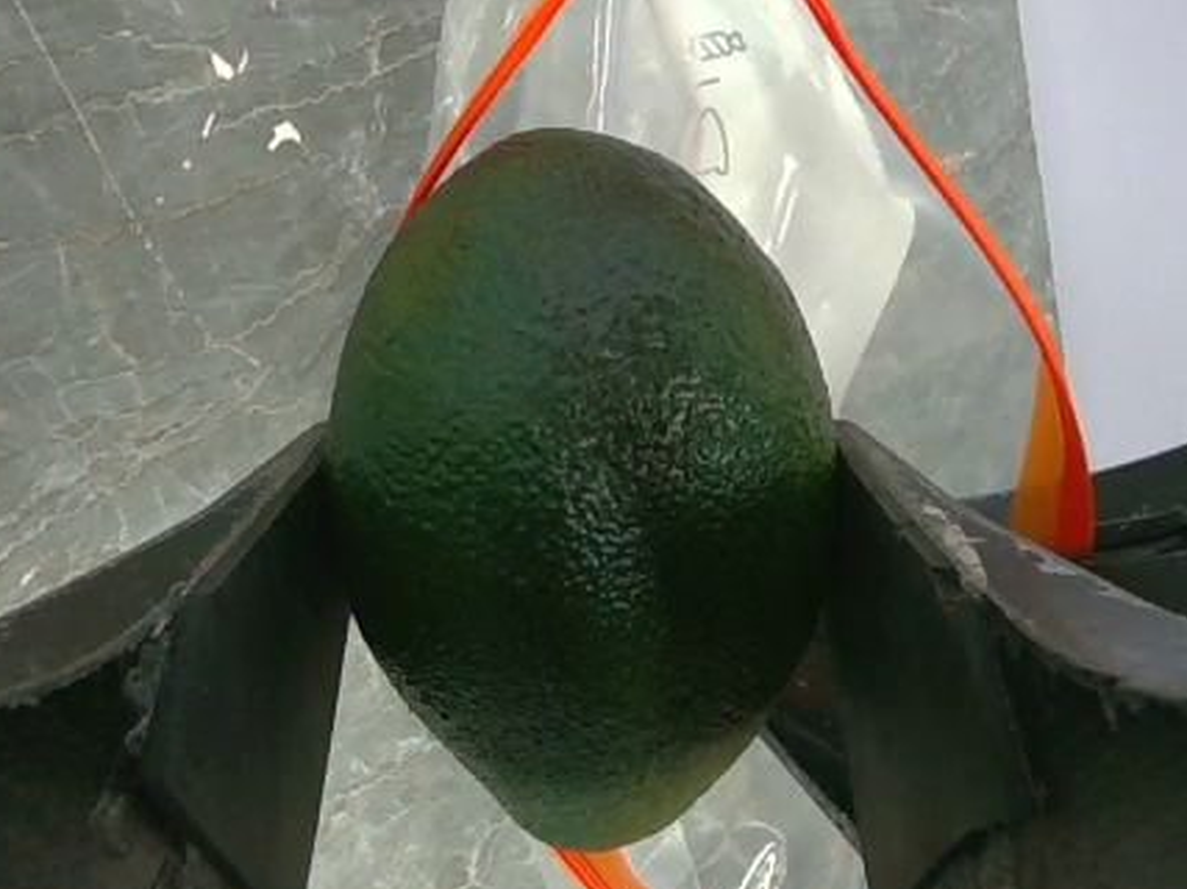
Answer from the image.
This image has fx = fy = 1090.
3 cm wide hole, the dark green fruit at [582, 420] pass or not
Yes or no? no
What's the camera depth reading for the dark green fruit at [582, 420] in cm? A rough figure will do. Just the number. 10
